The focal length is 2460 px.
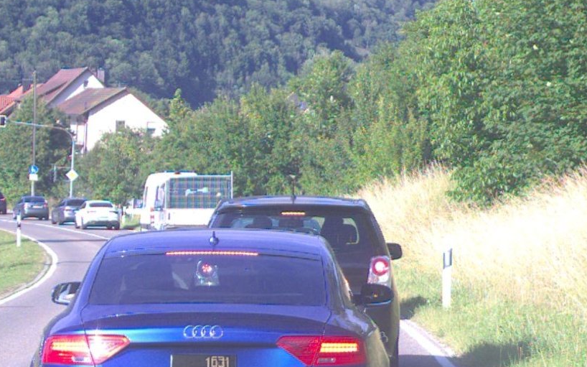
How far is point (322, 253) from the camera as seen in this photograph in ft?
40.4

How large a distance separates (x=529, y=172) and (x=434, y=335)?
34.6 metres

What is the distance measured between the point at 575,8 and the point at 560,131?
9.27 ft

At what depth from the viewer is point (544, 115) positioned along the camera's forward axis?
57.9 metres

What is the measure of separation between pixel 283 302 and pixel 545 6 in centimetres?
4487

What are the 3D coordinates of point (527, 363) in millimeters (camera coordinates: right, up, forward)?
(2092, -1596, 21959)

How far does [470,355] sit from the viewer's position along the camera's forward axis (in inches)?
1010

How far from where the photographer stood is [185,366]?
11.7 metres

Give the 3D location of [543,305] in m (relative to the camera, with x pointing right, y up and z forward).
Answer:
(3.01, -1.45, 29.47)

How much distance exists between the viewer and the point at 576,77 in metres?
55.7

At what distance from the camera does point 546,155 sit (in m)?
55.5

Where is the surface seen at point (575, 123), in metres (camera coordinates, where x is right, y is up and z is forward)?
(6.49, 1.39, 56.55)

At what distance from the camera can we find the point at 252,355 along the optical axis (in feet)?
37.9

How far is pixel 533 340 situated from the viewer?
81.4 ft

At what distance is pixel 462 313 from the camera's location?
3231 cm
